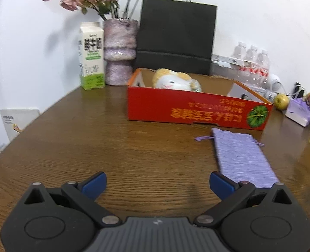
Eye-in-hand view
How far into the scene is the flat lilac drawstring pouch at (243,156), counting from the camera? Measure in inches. Maybe 9.1 in.
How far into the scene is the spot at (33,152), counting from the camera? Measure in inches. Maybe 8.3 in.
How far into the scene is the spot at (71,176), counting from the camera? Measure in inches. Maybe 7.2 in.
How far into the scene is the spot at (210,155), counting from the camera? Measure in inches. Maybe 9.4 in.
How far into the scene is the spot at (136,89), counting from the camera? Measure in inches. Maybe 11.3 in.
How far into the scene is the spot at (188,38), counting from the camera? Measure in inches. Maybe 18.4 in.
